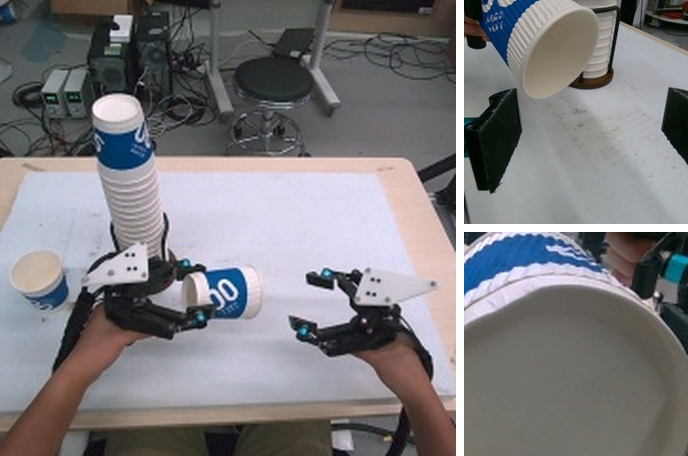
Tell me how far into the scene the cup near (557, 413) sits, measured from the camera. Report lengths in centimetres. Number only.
8.2
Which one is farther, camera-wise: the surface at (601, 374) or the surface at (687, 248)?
surface at (687, 248)
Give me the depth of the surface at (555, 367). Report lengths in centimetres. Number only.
7.9
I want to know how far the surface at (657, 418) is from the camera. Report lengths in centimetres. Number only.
8.5
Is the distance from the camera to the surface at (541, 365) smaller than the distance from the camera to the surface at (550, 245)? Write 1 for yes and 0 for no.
1
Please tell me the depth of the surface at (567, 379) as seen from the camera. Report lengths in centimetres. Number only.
8.0
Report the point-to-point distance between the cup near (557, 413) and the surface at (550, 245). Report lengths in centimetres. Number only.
4.7
